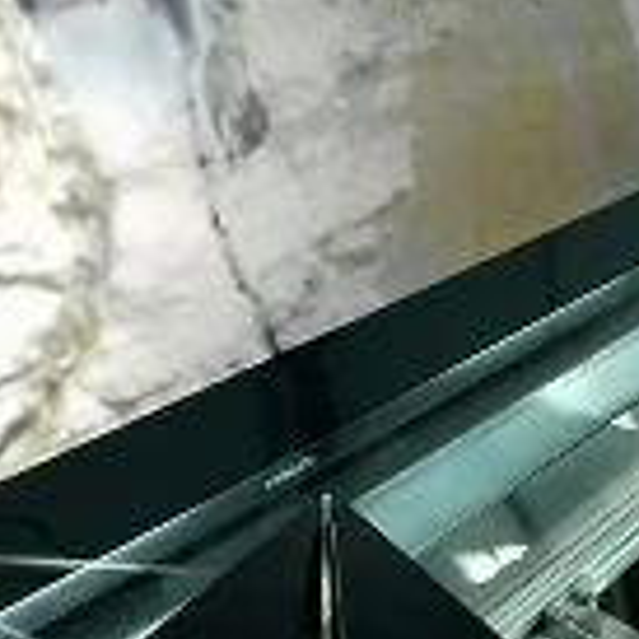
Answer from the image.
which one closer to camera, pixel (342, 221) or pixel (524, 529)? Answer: pixel (342, 221)
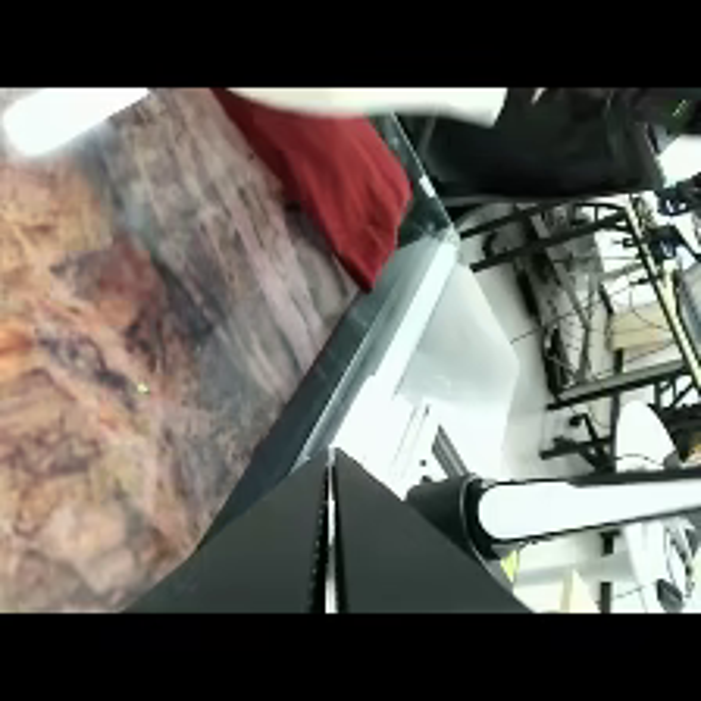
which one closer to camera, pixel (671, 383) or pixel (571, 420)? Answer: pixel (671, 383)
